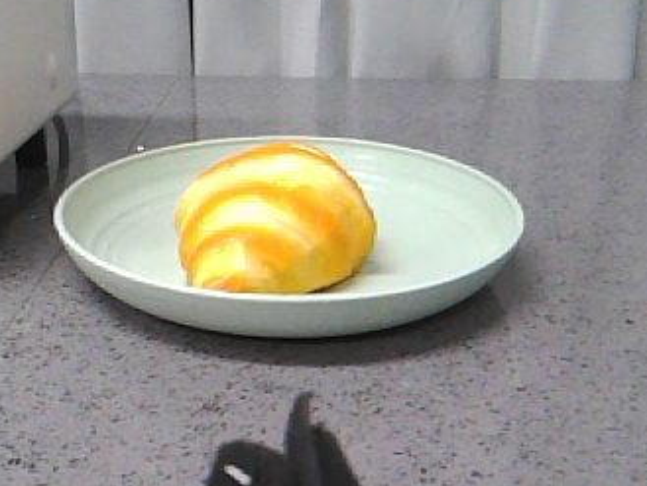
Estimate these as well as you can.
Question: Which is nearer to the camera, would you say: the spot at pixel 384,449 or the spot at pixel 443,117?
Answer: the spot at pixel 384,449

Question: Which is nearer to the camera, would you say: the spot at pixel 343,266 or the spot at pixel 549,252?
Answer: the spot at pixel 343,266

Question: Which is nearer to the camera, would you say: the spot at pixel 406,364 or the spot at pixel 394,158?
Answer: the spot at pixel 406,364

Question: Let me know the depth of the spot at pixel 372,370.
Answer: approximately 336 mm

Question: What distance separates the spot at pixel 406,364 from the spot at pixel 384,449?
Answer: approximately 53 mm

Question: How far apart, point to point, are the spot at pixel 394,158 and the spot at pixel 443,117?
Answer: approximately 183 mm

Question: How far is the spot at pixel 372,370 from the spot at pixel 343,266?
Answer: approximately 57 mm

